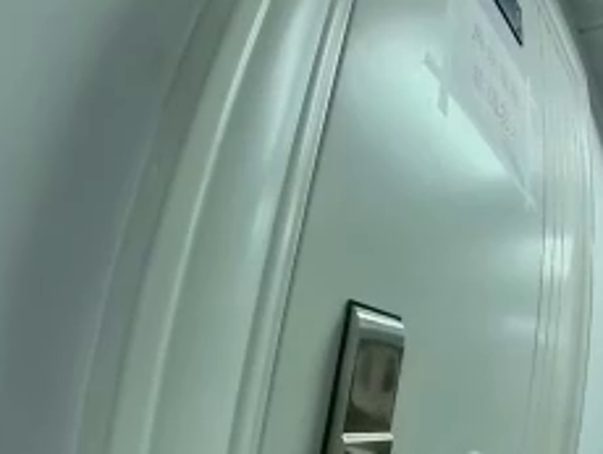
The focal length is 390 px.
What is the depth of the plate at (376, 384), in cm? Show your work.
Actual size: about 11.0 cm
Edge pixels: (356, 450), (381, 313)
Size in the image = sqrt((381 - 356)^2 + (450 - 313)^2) = 139 px
Depth = focal length * actual size / size in the image = 390 * 11.0 / 139 = 30.9 cm
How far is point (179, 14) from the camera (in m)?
0.193
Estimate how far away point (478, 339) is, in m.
0.474
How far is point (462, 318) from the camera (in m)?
0.445
